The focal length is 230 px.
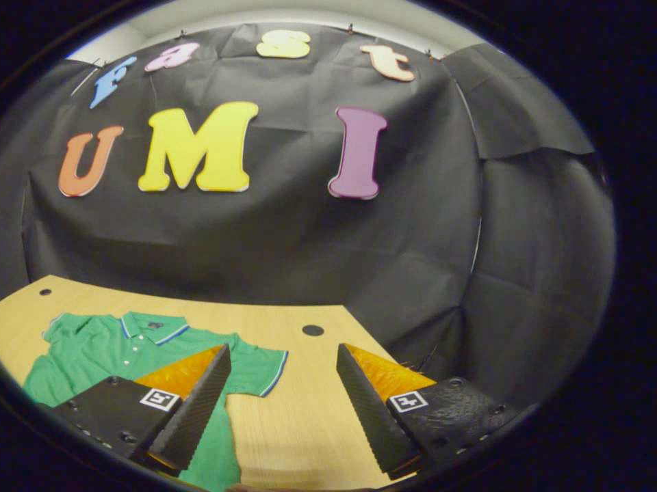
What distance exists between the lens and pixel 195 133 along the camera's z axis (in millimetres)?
463

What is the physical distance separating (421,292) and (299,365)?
1.550 ft

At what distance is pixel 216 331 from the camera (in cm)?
42.2

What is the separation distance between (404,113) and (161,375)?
84.4 cm

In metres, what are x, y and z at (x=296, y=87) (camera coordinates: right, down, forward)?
(-0.064, -0.563, 0.506)

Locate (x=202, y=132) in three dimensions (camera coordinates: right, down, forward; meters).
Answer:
(-0.337, -0.375, 0.468)

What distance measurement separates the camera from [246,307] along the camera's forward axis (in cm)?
58.5

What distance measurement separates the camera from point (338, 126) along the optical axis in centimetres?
54.7

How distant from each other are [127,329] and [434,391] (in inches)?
21.16

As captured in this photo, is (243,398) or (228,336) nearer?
(243,398)

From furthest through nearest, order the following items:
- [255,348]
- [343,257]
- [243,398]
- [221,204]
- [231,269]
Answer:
[343,257]
[231,269]
[221,204]
[255,348]
[243,398]

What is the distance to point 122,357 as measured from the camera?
0.692 ft

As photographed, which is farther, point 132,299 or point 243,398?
point 132,299

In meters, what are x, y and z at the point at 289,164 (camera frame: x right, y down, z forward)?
(-0.095, -0.250, 0.545)

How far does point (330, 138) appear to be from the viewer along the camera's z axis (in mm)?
549

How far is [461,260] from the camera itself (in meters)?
0.654

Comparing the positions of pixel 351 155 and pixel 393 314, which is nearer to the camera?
pixel 351 155

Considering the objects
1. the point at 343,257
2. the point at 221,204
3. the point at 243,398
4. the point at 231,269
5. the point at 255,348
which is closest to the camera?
the point at 243,398

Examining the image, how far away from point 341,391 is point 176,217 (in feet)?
2.058

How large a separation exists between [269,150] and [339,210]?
10.57 inches

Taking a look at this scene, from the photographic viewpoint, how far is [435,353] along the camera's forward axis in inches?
25.85

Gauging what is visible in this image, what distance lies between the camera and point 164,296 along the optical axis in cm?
54.1

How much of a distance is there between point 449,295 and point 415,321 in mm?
154
